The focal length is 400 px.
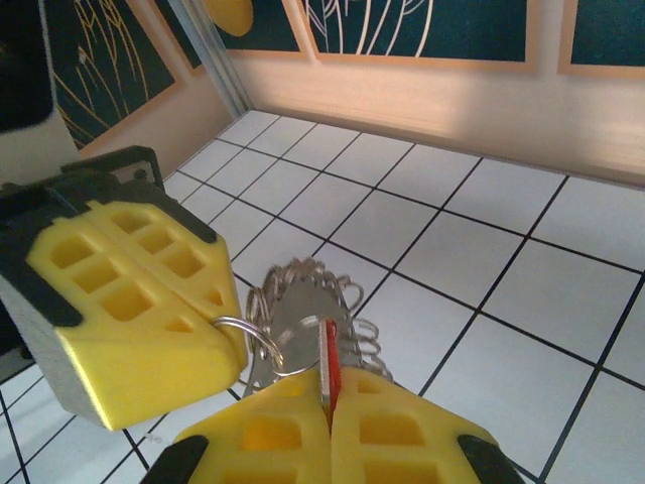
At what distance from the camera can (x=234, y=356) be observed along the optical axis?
99 mm

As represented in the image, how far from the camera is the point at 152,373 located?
9.5 cm

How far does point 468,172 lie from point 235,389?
1.205 feet

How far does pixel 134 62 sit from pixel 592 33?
0.679 metres

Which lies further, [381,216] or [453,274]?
[381,216]

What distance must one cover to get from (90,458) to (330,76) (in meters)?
0.584

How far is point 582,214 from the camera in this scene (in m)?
0.398

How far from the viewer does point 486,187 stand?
1.523 feet

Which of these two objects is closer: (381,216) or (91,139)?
(381,216)

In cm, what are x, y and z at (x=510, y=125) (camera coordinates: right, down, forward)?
(22.3, -14.3, 46.8)

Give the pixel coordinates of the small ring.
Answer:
(251, 337)

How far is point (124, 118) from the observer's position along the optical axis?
0.710m

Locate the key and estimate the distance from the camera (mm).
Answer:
(327,363), 80 mm

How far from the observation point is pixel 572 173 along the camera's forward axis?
44.5cm

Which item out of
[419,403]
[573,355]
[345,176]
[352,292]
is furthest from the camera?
[345,176]

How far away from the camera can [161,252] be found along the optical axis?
0.371ft

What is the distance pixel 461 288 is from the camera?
0.390 meters

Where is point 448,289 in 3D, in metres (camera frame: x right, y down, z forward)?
(0.125, 0.043, 0.393)

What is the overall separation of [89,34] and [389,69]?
0.489 m
